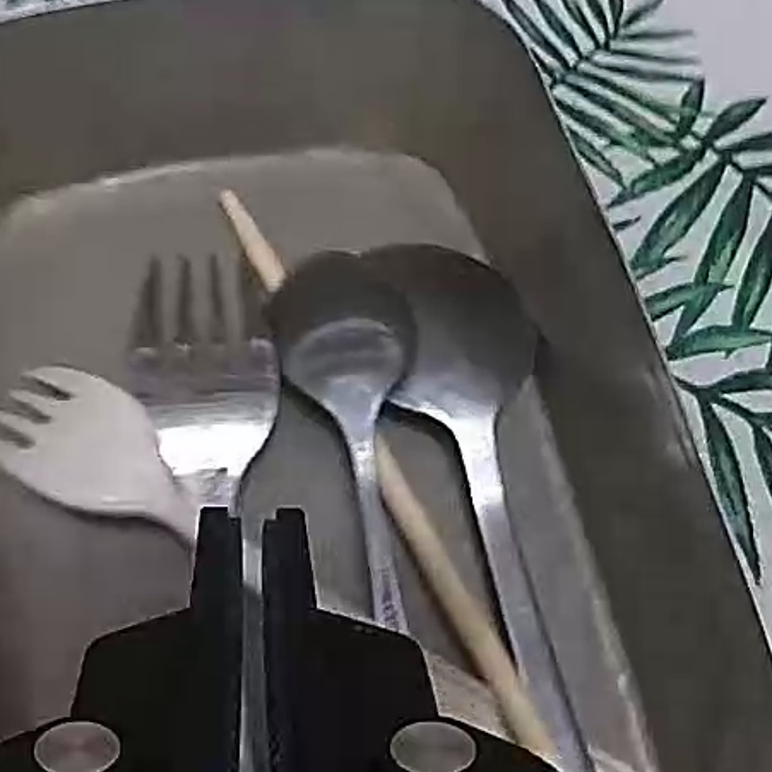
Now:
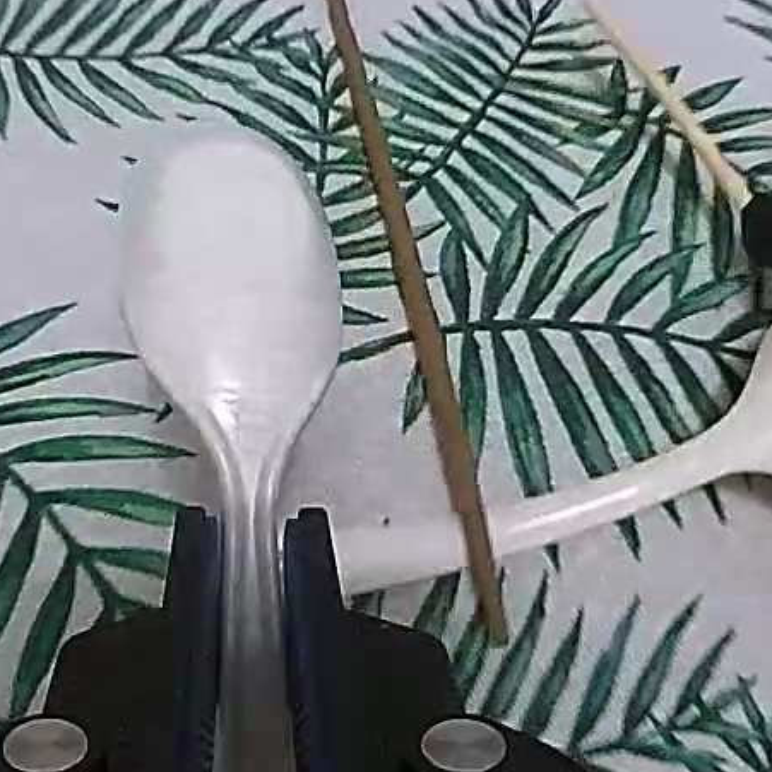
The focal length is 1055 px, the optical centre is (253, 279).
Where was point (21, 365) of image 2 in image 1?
out of view
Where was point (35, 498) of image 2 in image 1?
out of view
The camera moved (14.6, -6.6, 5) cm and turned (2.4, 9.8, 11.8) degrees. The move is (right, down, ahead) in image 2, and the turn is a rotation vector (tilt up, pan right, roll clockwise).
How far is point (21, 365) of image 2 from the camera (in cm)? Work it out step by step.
Same point in image 1: out of view, so can't triangulate
Estimated depth ≈ 23.0 cm
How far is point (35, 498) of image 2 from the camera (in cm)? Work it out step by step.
Same point in image 1: out of view, so can't triangulate
Estimated depth ≈ 21.1 cm
